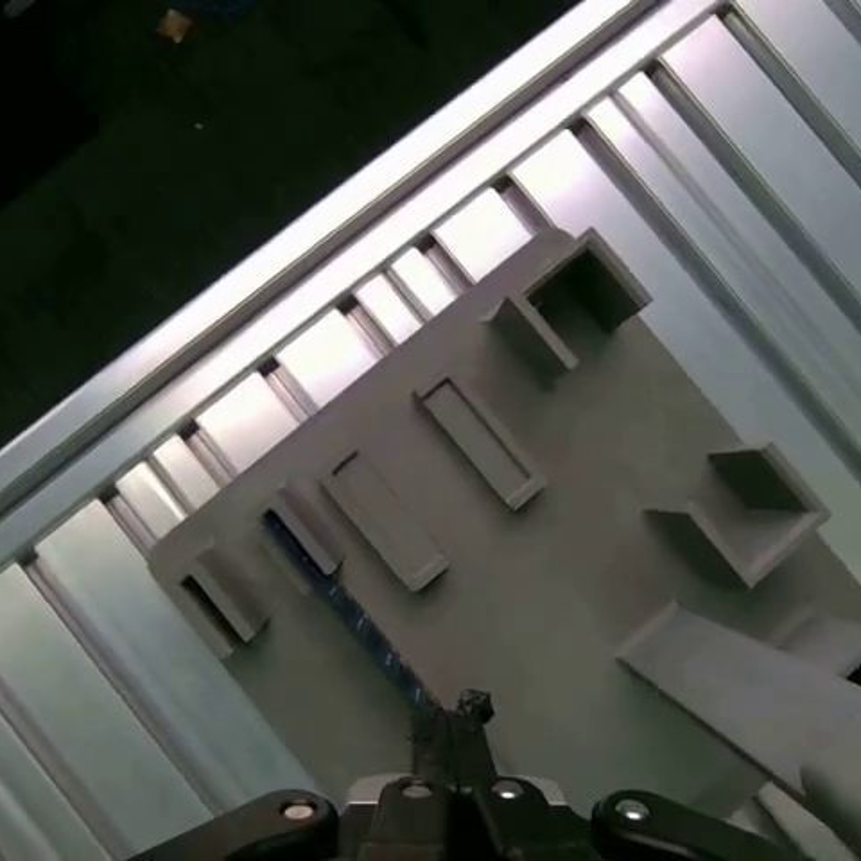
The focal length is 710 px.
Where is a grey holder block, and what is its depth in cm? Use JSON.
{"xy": [748, 519], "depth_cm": 26.1}
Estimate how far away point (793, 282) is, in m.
0.282
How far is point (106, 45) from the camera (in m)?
1.072
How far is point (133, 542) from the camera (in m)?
0.272
